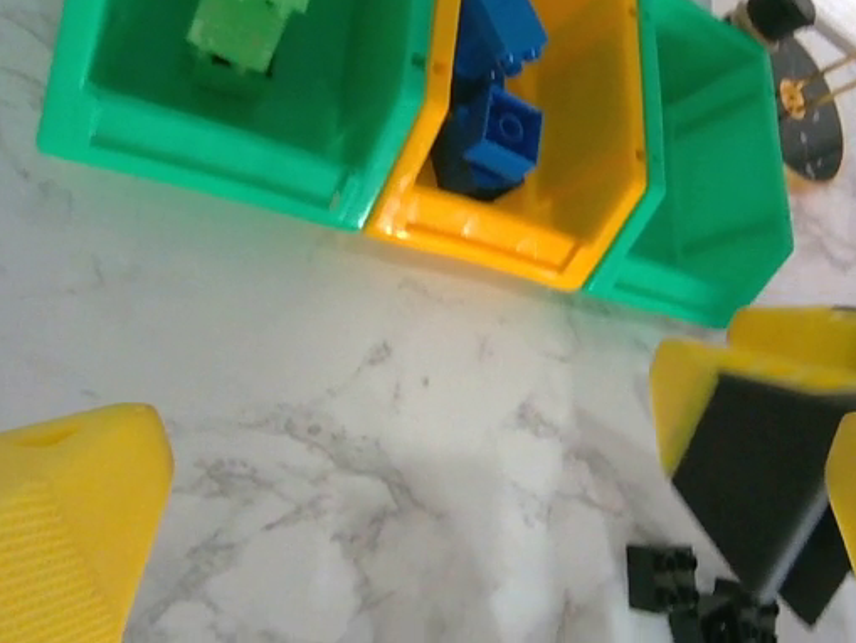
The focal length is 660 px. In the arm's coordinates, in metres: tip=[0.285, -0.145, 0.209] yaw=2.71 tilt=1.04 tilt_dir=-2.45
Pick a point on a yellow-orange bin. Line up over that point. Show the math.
Yellow-orange bin: at (510, 233)
Spot straight below the gripper: (192, 469)
Error right in the image ≈ 0.114 m
Error up in the image ≈ 0.109 m
Image right, in the arm's axes = (cos(yaw), sin(yaw)) = (cos(2.71), sin(2.71)) = (-0.908, 0.418)
Image up, in the arm's axes = (-sin(yaw), cos(yaw)) = (-0.418, -0.908)
Move = error right × image right + error up × image up = 0.114 × (-0.908, 0.418) + 0.109 × (-0.418, -0.908) = (-0.149, -0.051) m
Goal = tip + move = (0.285, -0.145) + (-0.149, -0.051) = (0.136, -0.196) m
Length of the move = √((-0.149)² + (-0.051)²) = 0.157 m
Lined up before the move (within 0.02 m)? 0.157 ≥ 0.02, so no
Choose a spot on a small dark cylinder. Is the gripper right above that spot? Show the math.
Small dark cylinder: at (782, 4)
Spot straight below the gripper: (192, 469)
Error right in the image ≈ 0.278 m
Error up in the image ≈ 0.281 m
Image right, in the arm's axes = (cos(yaw), sin(yaw)) = (cos(2.71), sin(2.71)) = (-0.908, 0.418)
Image up, in the arm's axes = (-sin(yaw), cos(yaw)) = (-0.418, -0.908)
Move = error right × image right + error up × image up = 0.278 × (-0.908, 0.418) + 0.281 × (-0.418, -0.908) = (-0.370, -0.139) m
Goal = tip + move = (0.285, -0.145) + (-0.370, -0.139) = (-0.085, -0.284) m
Length of the move = √((-0.370)² + (-0.139)²) = 0.395 m
Lined up (within 0.02 m)? 0.395 ≥ 0.02, so no
